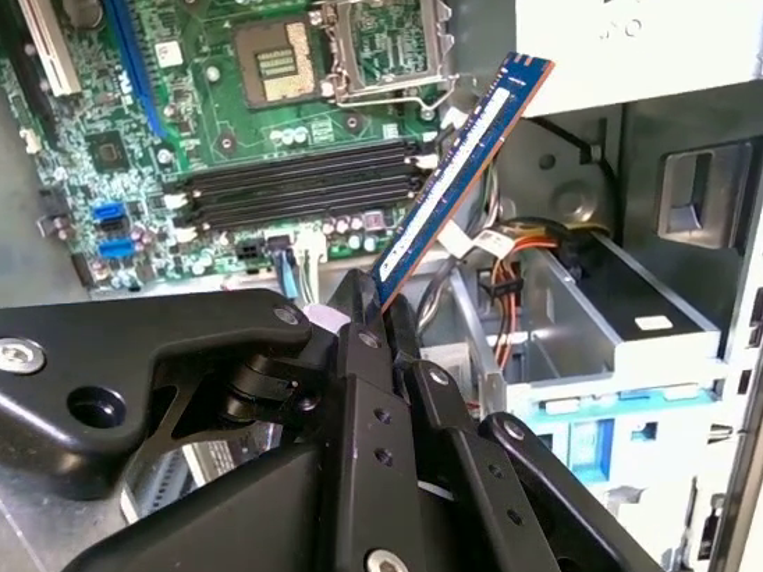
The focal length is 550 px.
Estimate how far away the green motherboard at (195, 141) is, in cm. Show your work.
Actual span ~ 24.0 cm
Edges: (24, 141), (432, 141)
Apparent span = 432 - 24 = 408 px
Distance = focal length * actual span / apparent span = 550 * 24.0 / 408 = 32.4 cm
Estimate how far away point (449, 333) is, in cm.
36.1
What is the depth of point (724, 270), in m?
0.228
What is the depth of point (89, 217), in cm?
34.6
